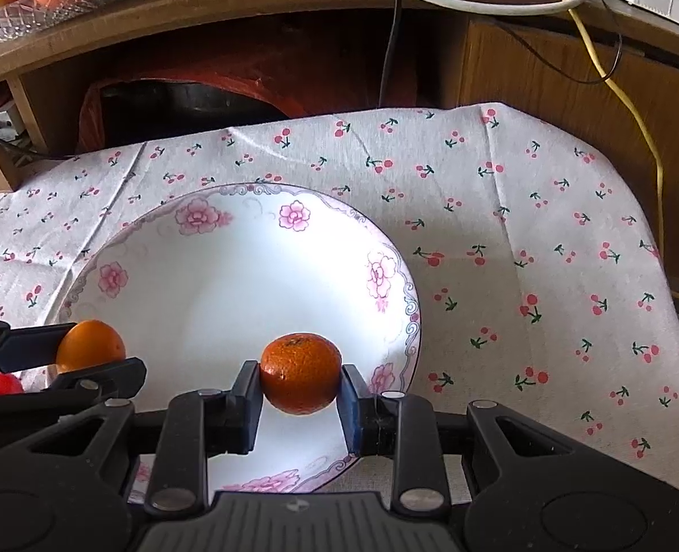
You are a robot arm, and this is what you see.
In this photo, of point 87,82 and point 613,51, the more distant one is point 87,82.
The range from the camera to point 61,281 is 245 millimetres.
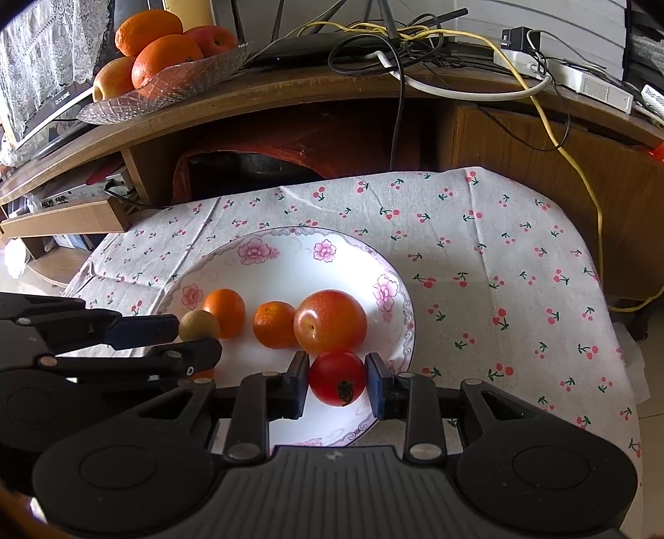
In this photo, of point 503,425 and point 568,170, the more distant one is point 568,170.
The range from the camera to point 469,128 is 256 millimetres.
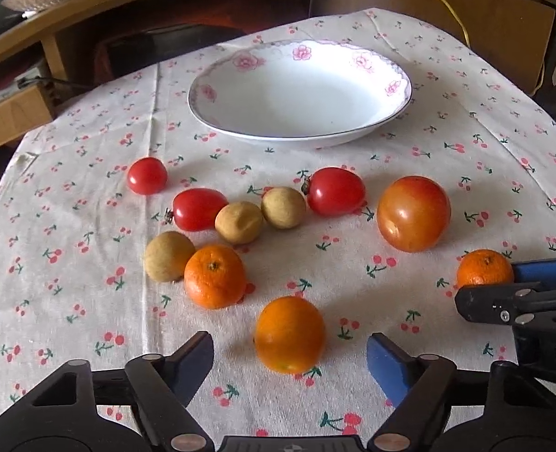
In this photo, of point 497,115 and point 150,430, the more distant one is point 497,115.
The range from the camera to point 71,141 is 307 millimetres.
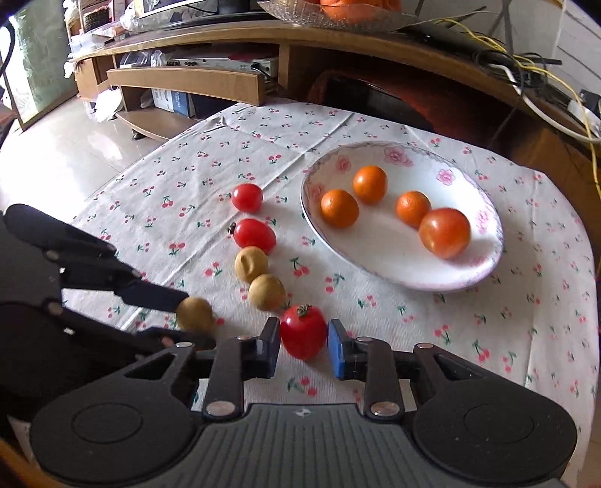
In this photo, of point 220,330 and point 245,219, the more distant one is point 245,219.
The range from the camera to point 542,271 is 212 millimetres.
